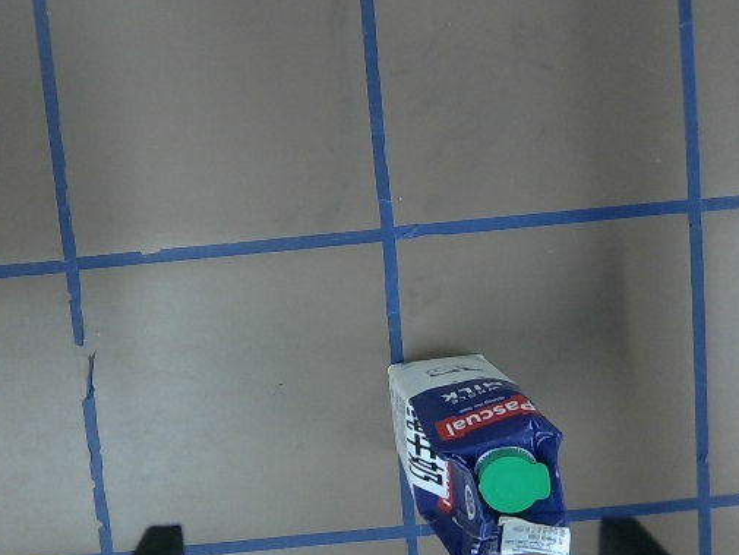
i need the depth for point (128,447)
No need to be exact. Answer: ~532 mm
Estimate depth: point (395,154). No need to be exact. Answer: ~522 mm
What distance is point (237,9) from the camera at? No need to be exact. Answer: ~506 mm
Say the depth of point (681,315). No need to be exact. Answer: ~546 mm
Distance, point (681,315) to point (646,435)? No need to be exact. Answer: ~100 mm
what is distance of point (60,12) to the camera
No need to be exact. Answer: ~500 mm
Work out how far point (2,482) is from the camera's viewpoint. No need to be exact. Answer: ~529 mm
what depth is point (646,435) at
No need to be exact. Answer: ~553 mm
